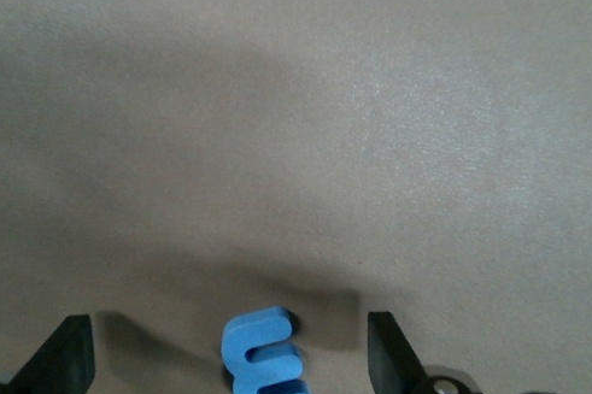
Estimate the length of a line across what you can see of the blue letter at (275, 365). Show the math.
True span ≈ 2.3 cm
Edges: (231, 376), (301, 360)
Span in the image = √((301 - 231)² + (376 - 360)²) = 72 px
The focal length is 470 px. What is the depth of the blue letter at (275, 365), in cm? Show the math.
Distance = focal length × true span / span in the image = 470 × 2.3 / 72 = 15.0 cm
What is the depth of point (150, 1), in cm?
14.5
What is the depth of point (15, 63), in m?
0.146
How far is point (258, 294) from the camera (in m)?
0.154
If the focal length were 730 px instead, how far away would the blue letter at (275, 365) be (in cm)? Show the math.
Distance = focal length × true span / span in the image = 730 × 2.3 / 72 = 23.3 cm
